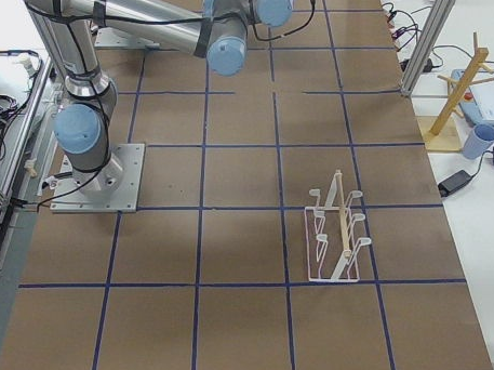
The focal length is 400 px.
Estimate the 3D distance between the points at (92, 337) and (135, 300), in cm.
13.5
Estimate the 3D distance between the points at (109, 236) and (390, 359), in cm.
80.9
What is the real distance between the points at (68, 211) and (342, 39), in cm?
120.0
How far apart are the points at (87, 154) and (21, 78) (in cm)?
179.0
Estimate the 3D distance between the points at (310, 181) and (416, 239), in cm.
34.6
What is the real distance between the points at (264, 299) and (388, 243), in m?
0.386
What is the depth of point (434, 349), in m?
0.973
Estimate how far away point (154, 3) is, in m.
0.751
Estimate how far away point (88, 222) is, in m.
1.157
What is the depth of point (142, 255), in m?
1.108
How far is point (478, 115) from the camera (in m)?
1.408
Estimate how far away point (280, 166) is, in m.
1.258
